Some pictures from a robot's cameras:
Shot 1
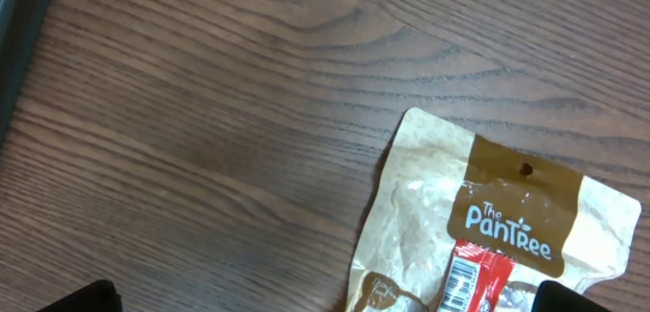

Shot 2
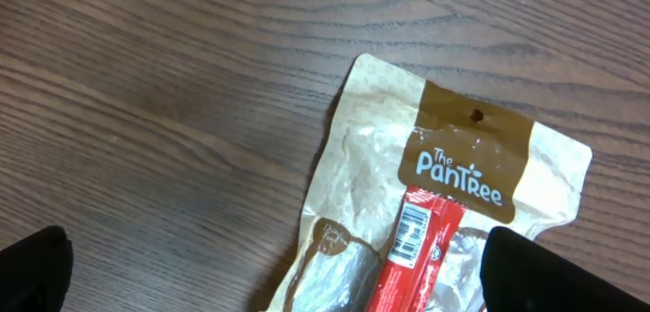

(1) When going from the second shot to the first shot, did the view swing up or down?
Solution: up
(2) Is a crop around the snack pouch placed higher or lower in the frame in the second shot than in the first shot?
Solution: higher
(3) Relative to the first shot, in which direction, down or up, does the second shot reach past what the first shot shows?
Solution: down
